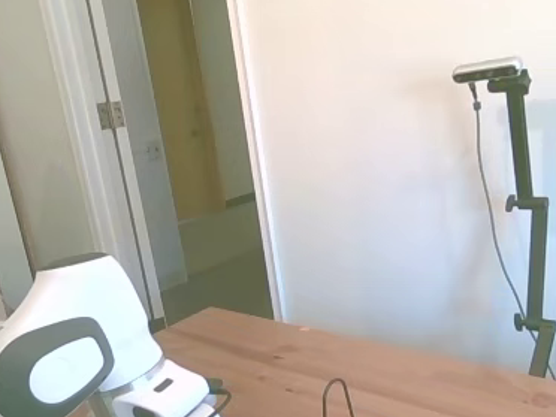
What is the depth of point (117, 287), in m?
0.578
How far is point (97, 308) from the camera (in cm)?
56.0
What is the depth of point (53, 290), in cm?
54.6
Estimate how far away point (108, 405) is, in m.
0.587
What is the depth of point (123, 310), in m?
0.578
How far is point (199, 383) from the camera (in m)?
0.594
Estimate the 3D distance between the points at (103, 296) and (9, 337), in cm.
9.0
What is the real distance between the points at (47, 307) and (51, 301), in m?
0.007
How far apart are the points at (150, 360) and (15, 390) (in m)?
0.138
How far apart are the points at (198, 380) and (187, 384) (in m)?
0.012
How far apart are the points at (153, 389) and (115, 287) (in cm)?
10.9
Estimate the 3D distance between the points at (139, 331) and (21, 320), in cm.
11.2
